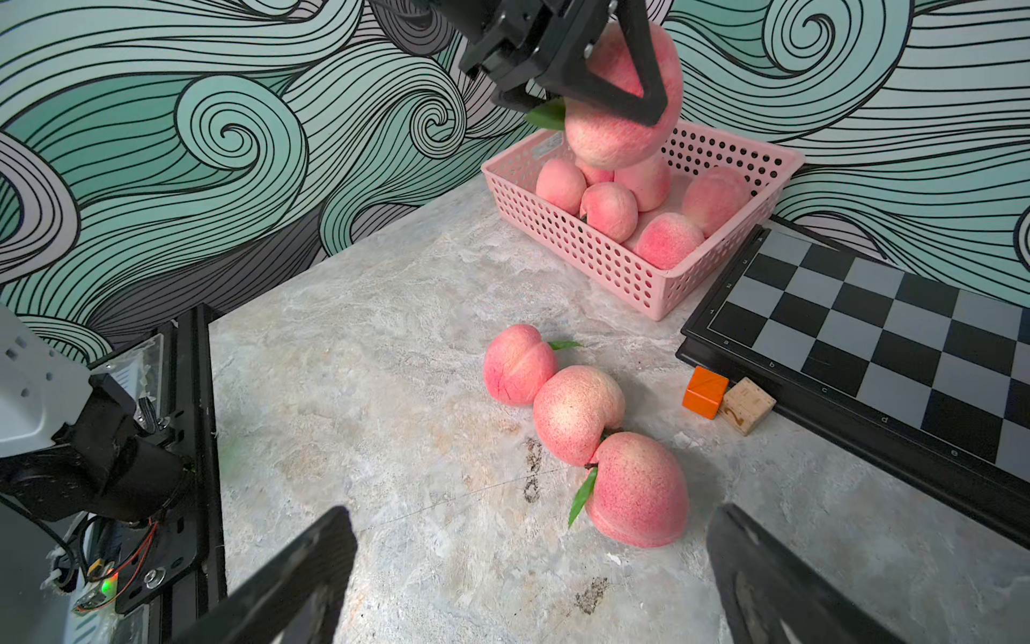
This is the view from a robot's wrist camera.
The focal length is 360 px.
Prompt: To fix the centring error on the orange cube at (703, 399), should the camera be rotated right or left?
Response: Right

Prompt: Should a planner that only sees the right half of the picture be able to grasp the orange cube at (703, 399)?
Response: Yes

